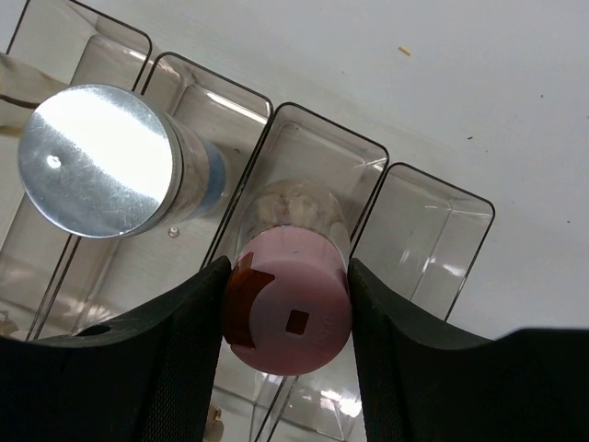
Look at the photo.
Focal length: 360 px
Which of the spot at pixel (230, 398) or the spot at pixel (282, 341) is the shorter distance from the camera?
For the spot at pixel (230, 398) versus the spot at pixel (282, 341), closer to the camera is the spot at pixel (282, 341).
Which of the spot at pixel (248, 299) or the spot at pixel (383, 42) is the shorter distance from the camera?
For the spot at pixel (248, 299) versus the spot at pixel (383, 42), closer to the camera is the spot at pixel (248, 299).
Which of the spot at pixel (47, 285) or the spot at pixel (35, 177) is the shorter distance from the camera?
For the spot at pixel (47, 285) versus the spot at pixel (35, 177), closer to the camera is the spot at pixel (35, 177).
